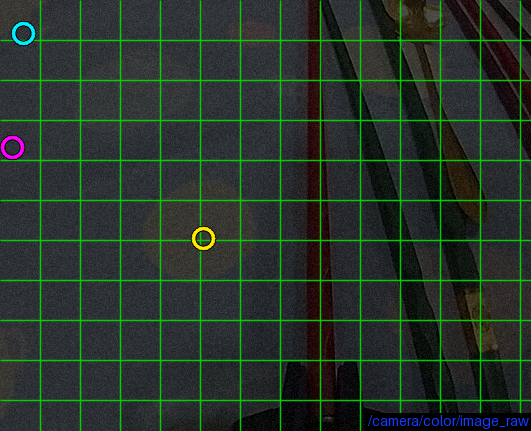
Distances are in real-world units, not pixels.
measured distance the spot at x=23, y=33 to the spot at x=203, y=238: 6.0in
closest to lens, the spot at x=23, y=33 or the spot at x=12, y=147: the spot at x=12, y=147
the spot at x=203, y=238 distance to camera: 6.0in
